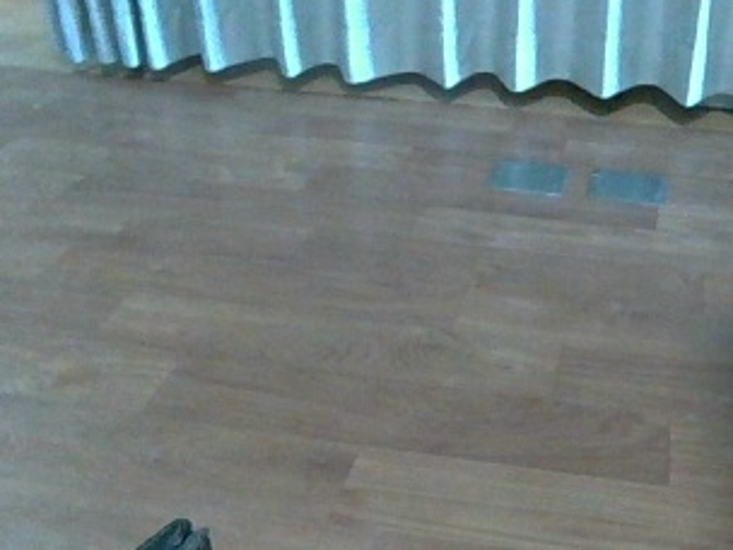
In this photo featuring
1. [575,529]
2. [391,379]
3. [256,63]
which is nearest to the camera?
[575,529]

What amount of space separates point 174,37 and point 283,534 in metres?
1.378

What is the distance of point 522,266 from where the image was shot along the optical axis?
50.54 inches

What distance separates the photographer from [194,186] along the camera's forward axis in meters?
1.545

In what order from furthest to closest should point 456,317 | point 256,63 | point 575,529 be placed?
point 256,63 > point 456,317 > point 575,529

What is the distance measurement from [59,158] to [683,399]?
1112 mm

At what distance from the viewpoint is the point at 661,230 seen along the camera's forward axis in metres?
1.372

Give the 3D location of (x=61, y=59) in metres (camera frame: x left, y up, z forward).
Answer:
(0.627, 0.445, 2.166)

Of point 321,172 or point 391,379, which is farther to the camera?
point 321,172

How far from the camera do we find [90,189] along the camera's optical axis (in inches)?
60.73

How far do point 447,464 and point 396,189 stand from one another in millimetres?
675

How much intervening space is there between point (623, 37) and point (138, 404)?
115.8 cm

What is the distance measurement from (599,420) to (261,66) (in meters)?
1.311

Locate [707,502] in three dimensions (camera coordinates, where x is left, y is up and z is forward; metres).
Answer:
(-0.319, -0.213, 0.854)

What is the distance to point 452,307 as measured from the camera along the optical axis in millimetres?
1196

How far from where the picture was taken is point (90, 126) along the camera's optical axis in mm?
1792

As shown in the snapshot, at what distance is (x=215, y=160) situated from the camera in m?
1.646

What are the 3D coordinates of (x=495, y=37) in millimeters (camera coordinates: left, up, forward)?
(-245, 442, 1829)

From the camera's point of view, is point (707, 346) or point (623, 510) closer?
point (623, 510)

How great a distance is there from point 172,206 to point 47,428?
0.537 metres

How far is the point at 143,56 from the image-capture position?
2.022 meters

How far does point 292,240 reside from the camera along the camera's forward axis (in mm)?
1374

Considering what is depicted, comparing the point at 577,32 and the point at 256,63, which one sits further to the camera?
the point at 256,63
